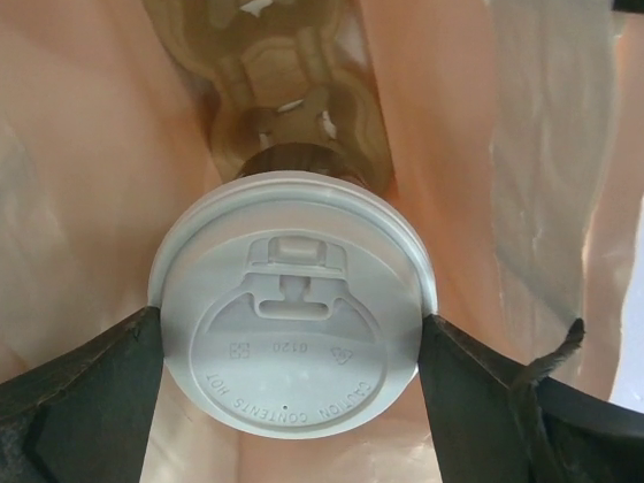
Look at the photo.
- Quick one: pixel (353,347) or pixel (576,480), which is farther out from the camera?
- pixel (353,347)
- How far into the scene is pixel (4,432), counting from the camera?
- ~2.3 inches
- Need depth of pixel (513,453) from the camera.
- ~2.9 inches
